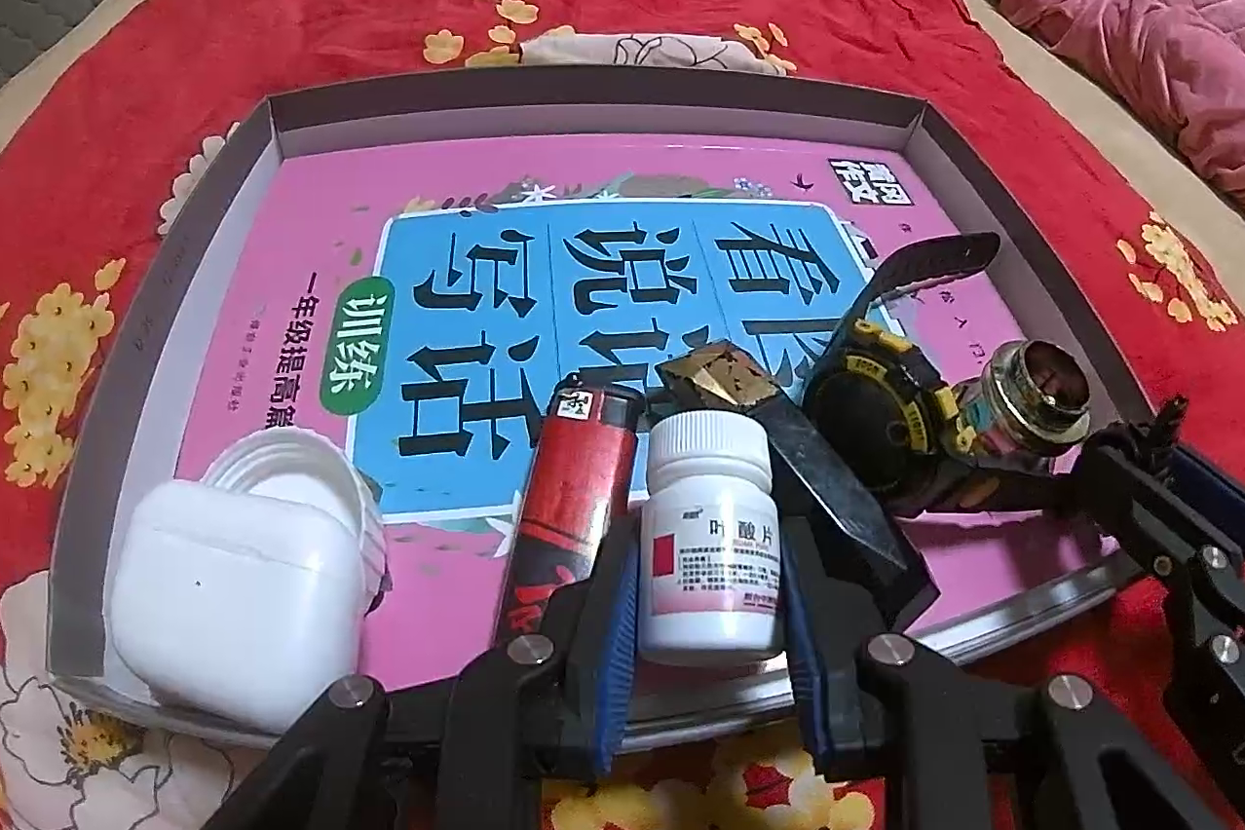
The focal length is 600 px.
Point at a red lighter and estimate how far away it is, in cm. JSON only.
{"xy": [580, 479], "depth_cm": 11.9}
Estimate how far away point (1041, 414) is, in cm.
14.5
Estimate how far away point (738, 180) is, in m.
0.23
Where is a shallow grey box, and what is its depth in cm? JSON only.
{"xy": [277, 115], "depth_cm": 18.1}
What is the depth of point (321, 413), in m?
0.14
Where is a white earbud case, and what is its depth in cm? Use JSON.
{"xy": [232, 606], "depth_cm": 7.2}
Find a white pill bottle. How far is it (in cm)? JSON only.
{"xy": [709, 529], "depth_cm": 10.4}
